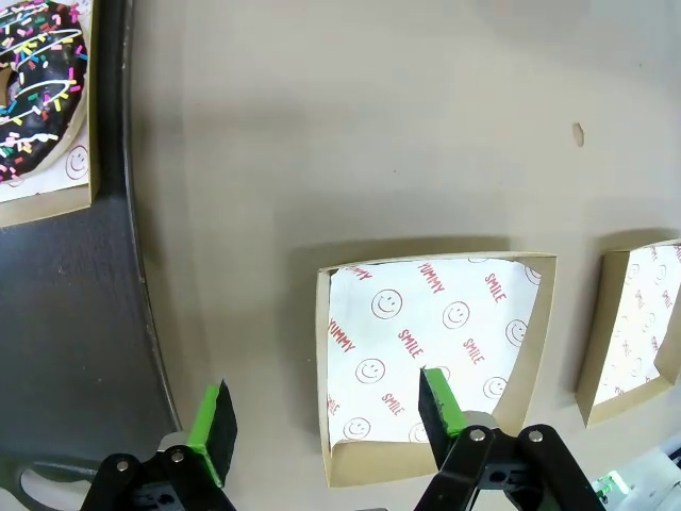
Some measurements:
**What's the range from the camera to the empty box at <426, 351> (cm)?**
23.1

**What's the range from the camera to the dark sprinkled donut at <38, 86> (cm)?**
12.0

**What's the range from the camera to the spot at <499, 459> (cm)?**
8.7

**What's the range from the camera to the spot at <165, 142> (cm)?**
17.9

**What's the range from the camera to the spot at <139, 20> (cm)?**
15.7

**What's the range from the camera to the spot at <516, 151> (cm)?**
20.6

